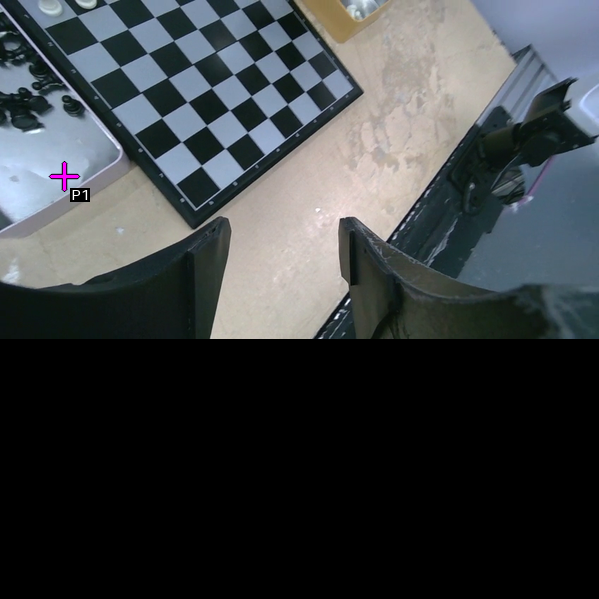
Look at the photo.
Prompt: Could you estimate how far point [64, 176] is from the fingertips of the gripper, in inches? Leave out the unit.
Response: 10.0

